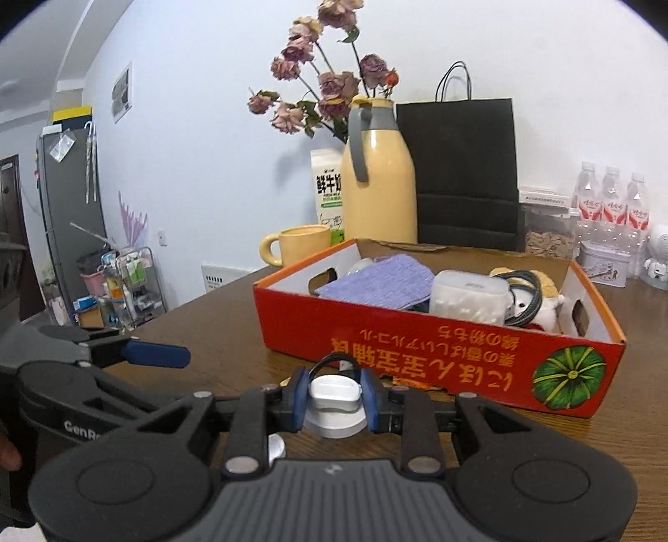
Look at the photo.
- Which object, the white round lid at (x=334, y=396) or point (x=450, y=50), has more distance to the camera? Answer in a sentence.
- Of the white round lid at (x=334, y=396) and point (x=450, y=50), the one farther from the camera is point (x=450, y=50).
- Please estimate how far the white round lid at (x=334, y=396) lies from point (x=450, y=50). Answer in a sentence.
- The vector from the white round lid at (x=334, y=396) to point (x=450, y=50) has a length of 30.5 inches.
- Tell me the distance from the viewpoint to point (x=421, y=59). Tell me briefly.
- The distance from the camera to point (x=421, y=59) is 21.7 inches.
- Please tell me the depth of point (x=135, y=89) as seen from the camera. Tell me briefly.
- Point (x=135, y=89) is at a depth of 47.7 inches.
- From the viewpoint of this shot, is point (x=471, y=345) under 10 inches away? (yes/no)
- Yes.
